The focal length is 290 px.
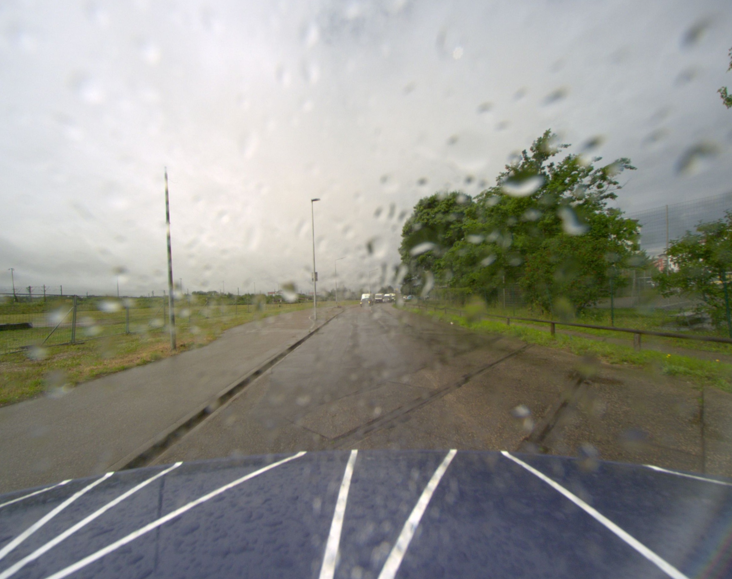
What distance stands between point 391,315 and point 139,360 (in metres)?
18.5

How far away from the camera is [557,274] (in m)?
14.0

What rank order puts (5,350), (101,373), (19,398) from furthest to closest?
(5,350)
(101,373)
(19,398)

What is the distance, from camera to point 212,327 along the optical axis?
57.0 feet

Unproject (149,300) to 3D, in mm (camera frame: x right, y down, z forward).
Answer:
(-12295, 632, 16135)

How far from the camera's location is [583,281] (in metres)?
12.7

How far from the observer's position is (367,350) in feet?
30.4

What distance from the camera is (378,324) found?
55.1 ft

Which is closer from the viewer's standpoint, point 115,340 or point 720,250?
point 720,250

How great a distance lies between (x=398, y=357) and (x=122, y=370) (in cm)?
680

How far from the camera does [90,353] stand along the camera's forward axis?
954 cm

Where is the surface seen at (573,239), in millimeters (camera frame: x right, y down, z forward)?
(9497, -2239, 13939)

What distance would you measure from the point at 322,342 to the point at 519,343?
22.1 ft

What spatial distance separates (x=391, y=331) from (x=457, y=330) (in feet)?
10.4

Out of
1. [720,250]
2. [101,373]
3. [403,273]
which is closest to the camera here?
[101,373]

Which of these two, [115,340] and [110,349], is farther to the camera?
[115,340]

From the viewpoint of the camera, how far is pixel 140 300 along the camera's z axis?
1533 centimetres

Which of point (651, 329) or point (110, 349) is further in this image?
point (651, 329)

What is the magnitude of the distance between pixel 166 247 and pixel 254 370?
4777mm

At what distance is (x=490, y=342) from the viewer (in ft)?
32.9

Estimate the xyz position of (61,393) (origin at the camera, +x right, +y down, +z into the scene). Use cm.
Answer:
(-553, 188, 501)

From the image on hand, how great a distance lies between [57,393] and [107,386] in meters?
0.75

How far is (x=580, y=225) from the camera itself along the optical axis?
16498 millimetres
